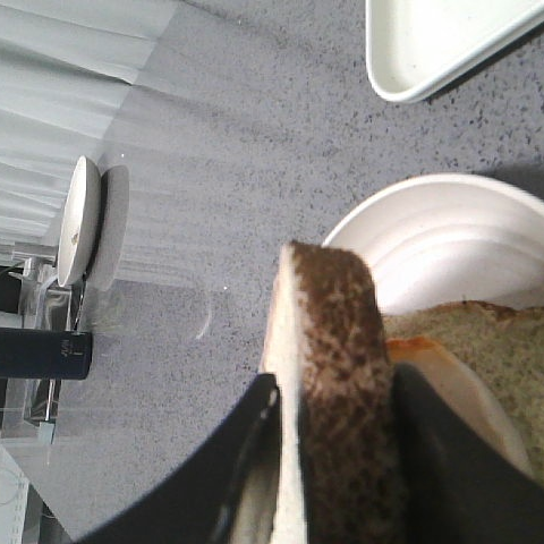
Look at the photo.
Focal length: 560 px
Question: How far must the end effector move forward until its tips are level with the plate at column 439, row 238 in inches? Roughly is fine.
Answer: It's 4 inches.

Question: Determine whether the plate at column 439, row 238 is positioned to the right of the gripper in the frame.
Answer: yes

